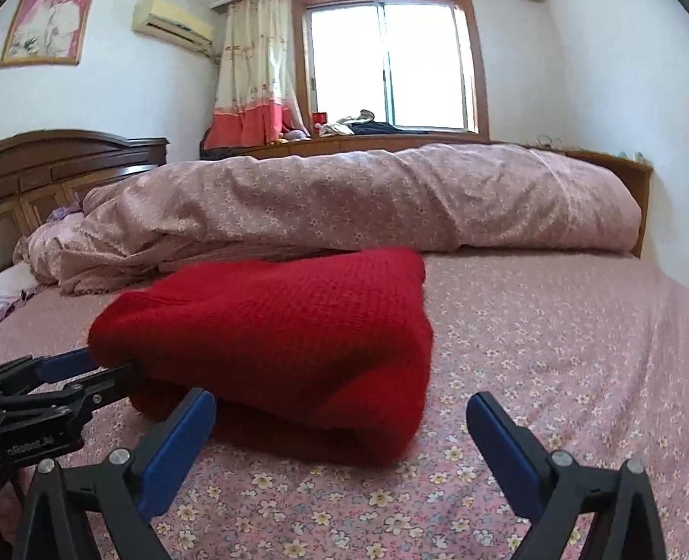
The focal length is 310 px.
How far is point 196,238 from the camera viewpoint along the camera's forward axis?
1.428 feet

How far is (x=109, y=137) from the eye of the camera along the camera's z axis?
1.212 metres

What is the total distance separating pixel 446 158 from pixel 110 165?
178.1 centimetres

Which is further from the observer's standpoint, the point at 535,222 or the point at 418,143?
the point at 418,143

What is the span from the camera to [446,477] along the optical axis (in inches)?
5.27

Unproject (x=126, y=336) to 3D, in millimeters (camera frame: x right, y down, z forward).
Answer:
(-131, 31, 146)

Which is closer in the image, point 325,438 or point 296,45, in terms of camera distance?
point 325,438

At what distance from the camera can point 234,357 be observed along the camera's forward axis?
144 mm

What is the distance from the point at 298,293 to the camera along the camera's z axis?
169 mm

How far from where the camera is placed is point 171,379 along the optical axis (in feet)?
0.500

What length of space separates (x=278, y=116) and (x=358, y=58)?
0.960 metres

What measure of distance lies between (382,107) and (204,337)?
2.734 m

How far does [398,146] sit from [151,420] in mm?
2181

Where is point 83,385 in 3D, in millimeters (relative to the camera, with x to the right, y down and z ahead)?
(-137, 52, 108)

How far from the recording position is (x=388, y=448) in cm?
13.8

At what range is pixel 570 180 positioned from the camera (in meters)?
0.477

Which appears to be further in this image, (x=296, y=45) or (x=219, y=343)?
(x=296, y=45)
